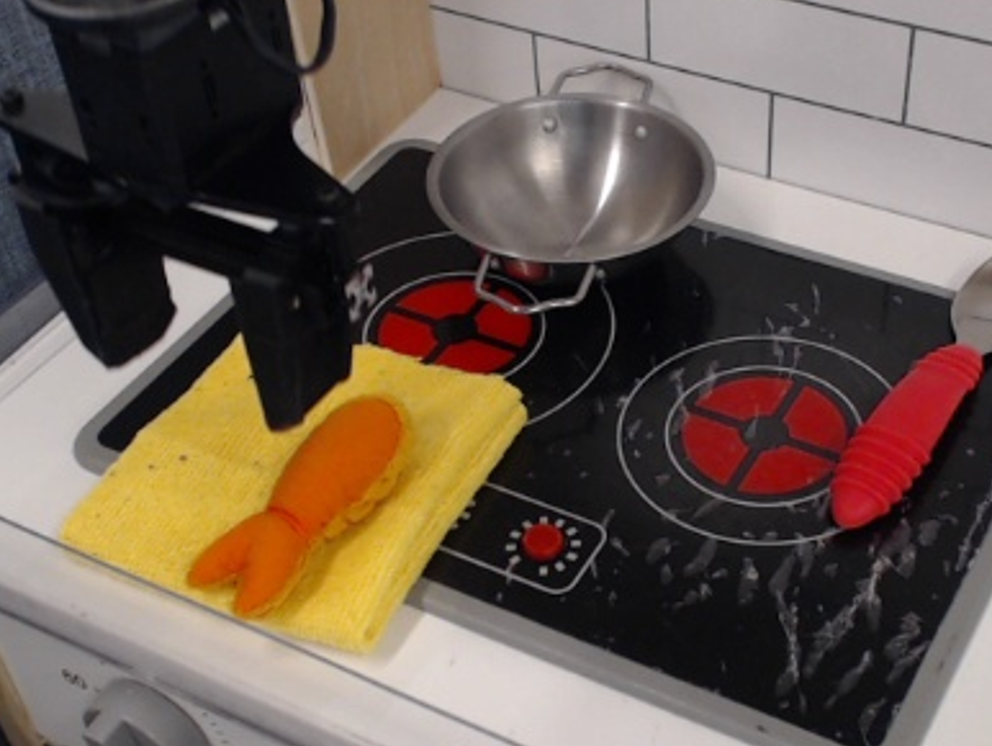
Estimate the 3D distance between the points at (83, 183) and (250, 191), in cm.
6.2
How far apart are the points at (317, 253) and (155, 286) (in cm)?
7.7
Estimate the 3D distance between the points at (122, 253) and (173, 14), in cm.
8.6
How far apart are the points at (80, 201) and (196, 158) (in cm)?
4.6
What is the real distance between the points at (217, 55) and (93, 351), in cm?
9.6
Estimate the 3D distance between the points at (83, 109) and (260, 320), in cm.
5.8
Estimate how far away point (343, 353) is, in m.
0.383
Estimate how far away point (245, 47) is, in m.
0.346
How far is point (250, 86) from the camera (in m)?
0.351
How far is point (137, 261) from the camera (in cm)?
39.5
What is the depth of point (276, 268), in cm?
34.3
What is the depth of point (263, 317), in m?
0.349
